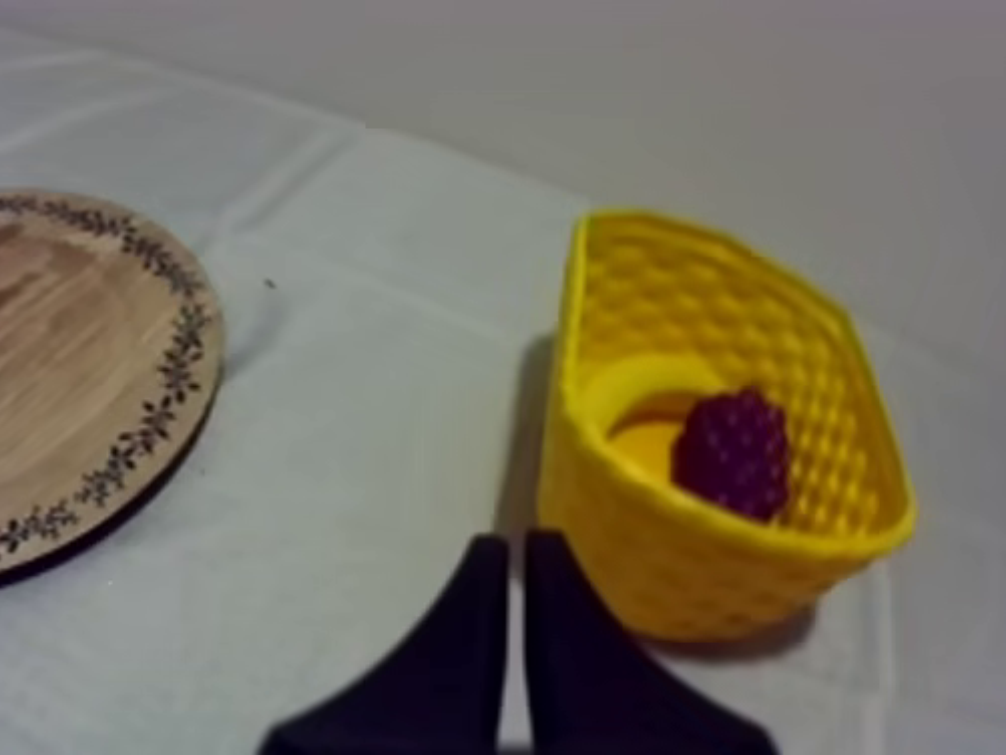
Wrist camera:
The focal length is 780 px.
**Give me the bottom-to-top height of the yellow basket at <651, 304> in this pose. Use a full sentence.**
As it sits, the yellow basket at <651, 304> is 4.2 inches tall.

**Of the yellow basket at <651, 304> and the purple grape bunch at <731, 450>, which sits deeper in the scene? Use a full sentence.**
Between the yellow basket at <651, 304> and the purple grape bunch at <731, 450>, the greater distance from the camera belongs to the yellow basket.

